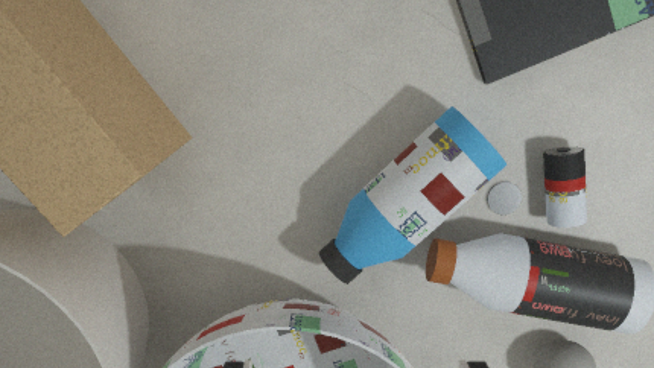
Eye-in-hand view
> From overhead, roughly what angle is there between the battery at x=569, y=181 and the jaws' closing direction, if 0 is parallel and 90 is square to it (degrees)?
81
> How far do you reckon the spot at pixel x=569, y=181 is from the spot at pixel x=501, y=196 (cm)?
4.7
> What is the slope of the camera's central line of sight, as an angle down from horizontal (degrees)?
77
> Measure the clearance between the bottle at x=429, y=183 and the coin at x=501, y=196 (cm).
2.2
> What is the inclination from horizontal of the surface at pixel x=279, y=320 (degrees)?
87
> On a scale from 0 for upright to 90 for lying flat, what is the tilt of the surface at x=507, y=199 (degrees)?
90
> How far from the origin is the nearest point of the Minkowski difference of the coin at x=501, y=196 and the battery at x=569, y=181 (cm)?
1.6
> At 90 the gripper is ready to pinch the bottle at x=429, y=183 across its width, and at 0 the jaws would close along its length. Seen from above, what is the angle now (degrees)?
45
